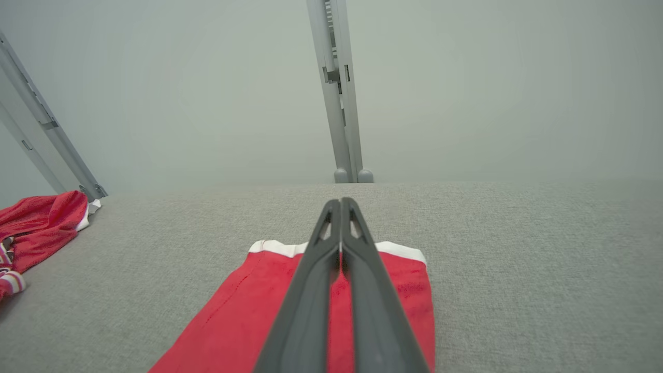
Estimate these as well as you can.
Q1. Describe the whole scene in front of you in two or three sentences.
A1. A red piece of fabric with a white band along its far edge lies on a grey, textured surface, partly behind my closed dark grey gripper fingers. More red fabric with white parts is bunched up at the left edge. Behind the surface is a plain pale wall or panel with metal uprights in front of it.

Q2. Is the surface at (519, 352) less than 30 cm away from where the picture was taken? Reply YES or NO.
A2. YES.

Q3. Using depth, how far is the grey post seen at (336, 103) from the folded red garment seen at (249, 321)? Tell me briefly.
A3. Just about 54 cm.

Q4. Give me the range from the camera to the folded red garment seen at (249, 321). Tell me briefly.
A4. Approximately 17 cm.

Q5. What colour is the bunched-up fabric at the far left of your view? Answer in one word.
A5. Red

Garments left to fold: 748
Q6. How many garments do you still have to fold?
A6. 748 garments

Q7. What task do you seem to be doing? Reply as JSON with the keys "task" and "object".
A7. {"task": "handling or folding fabric", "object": "red cloth with a white band"}

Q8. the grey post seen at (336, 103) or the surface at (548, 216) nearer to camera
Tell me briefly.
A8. The surface at (548, 216) sits closer.

